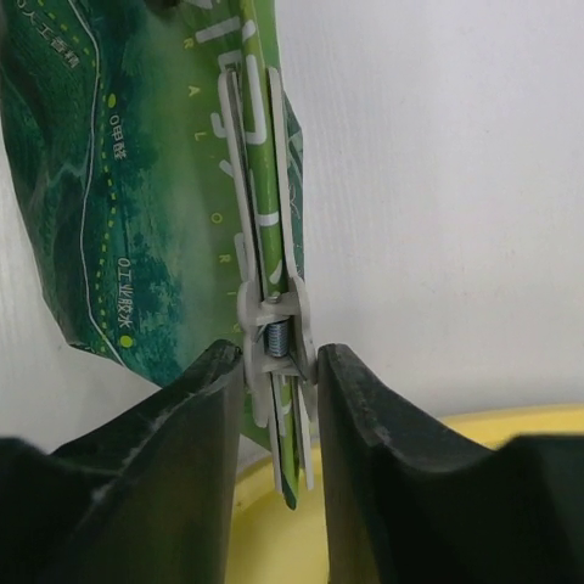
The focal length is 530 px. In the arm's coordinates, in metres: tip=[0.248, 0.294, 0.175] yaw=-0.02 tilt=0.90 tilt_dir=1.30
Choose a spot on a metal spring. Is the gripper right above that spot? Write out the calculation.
Metal spring: at (275, 343)
Where the gripper would land: (279, 353)
Gap right in the image ≈ -0.002 m
Gap up in the image ≈ 0.004 m
Image right, in the arm's axes = (cos(yaw), sin(yaw)) = (cos(-0.02), sin(-0.02)) = (1.000, -0.020)
Image up, in the arm's axes = (-sin(yaw), cos(yaw)) = (0.020, 1.000)
Move = gap right * image right + gap up * image up = -0.002 * (1.000, -0.020) + 0.004 * (0.020, 1.000) = (-0.002, 0.004) m
New position = tip + move = (0.248, 0.294) + (-0.002, 0.004) = (0.246, 0.298) m
Length of the move = sqrt((-0.002)^2 + 0.004^2) = 0.004 m
Lined up (within 0.02 m)? 0.004 < 0.02, so yes
